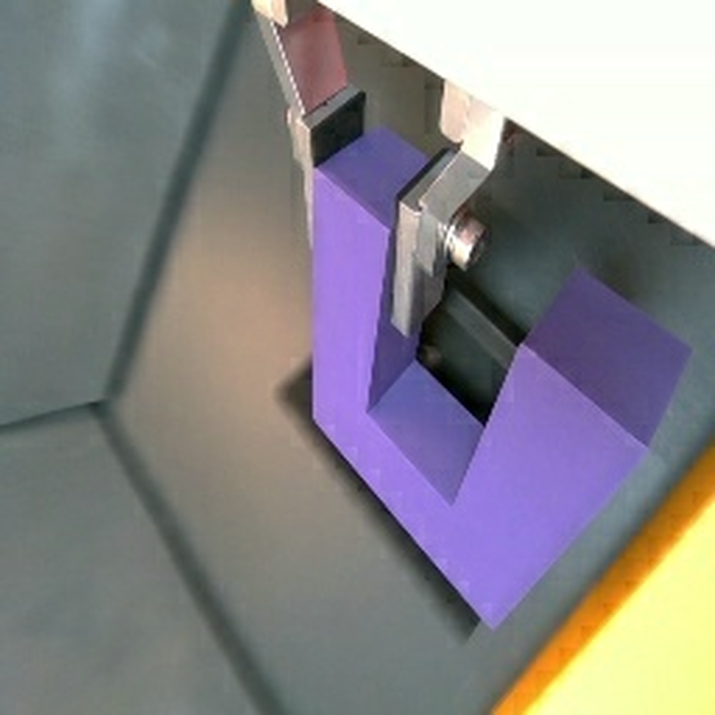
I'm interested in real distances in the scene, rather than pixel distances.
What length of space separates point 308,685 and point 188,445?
0.499ft

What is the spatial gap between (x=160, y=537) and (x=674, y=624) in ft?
1.016

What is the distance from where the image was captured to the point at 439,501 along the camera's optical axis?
15.6cm

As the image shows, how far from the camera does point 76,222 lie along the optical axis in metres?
0.299

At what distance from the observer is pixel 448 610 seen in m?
0.206

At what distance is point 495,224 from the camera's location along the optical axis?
211 mm

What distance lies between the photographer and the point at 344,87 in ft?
0.437

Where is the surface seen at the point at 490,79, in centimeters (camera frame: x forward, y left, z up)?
(7.3, -2.4, 3.5)

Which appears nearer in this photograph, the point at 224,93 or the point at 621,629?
the point at 621,629

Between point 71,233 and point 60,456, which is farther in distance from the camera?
point 60,456

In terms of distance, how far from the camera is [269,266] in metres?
0.280

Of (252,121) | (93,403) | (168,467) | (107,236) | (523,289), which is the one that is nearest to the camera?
(523,289)

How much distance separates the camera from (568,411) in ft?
0.324

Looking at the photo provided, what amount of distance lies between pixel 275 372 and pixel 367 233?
16.9 cm

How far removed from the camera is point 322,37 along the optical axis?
123mm

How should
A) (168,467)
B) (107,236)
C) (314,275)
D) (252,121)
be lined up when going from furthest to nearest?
(168,467), (107,236), (252,121), (314,275)

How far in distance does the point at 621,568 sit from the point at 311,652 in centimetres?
18.5

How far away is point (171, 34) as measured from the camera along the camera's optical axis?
0.268 m

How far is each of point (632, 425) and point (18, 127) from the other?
349 millimetres

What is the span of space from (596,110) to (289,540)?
0.852ft

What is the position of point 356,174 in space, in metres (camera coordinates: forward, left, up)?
(0.130, -0.002, 0.041)

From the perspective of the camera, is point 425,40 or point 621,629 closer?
point 425,40

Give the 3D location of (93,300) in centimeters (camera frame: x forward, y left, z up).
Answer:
(31.9, 18.9, 3.1)
